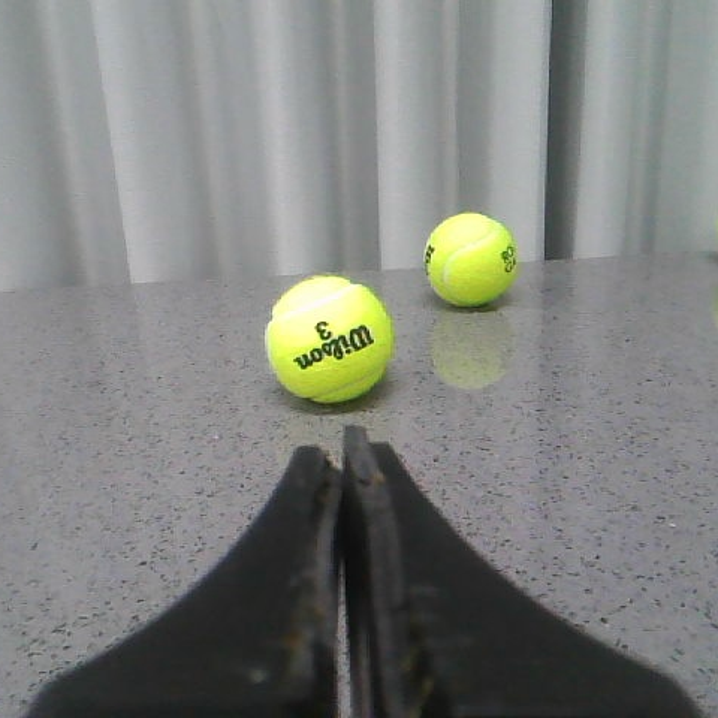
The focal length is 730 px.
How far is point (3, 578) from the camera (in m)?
0.272
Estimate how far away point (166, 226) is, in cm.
66.0
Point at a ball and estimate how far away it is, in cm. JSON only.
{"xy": [329, 332], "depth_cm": 36.4}
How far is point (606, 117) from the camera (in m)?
0.627
